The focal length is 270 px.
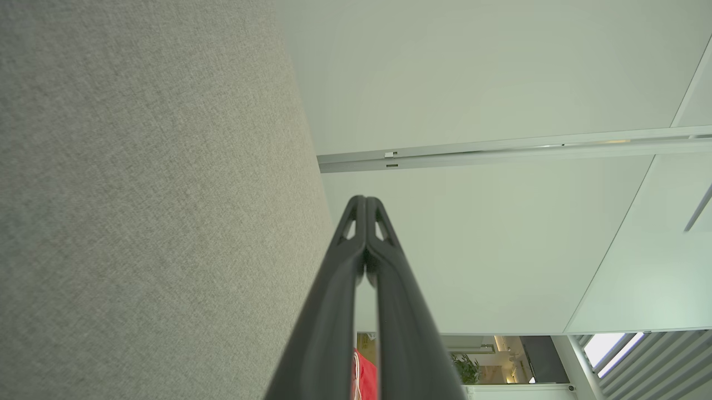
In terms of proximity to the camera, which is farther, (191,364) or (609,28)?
(609,28)

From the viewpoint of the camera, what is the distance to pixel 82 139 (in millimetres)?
106

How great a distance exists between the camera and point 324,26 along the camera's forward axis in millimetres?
606

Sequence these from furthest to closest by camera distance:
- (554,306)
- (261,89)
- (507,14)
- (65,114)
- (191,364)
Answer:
1. (554,306)
2. (507,14)
3. (261,89)
4. (191,364)
5. (65,114)

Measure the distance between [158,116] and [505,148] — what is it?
0.793 metres

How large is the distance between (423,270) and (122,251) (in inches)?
39.82

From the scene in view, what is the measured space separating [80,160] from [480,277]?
1.129 m

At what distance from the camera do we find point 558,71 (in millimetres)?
617

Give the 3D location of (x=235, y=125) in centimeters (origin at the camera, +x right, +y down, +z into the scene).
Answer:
(-8.8, -4.8, 19.7)

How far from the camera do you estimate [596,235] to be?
0.858 m

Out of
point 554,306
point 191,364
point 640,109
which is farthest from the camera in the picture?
point 554,306

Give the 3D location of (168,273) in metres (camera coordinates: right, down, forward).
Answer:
(-0.102, 0.045, 0.145)

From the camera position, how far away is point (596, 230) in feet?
2.784

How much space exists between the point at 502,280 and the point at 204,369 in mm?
1085

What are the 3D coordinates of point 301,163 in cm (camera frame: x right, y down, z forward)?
(-6.3, -3.3, 31.9)

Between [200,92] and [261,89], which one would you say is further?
[261,89]

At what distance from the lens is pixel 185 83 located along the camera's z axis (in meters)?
0.155

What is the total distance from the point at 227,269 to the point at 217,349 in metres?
0.053

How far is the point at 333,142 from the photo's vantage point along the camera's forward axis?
76.4cm

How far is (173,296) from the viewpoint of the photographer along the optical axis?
0.147 metres

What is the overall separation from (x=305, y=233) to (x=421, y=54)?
515 mm

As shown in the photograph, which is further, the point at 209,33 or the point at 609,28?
the point at 609,28

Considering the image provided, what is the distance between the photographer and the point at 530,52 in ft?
1.952
